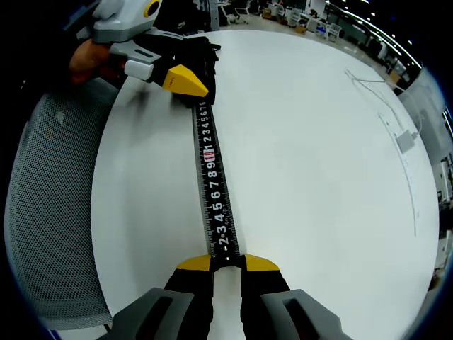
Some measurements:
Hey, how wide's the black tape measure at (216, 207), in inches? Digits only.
0.9
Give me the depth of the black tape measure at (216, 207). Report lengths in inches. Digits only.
4.6
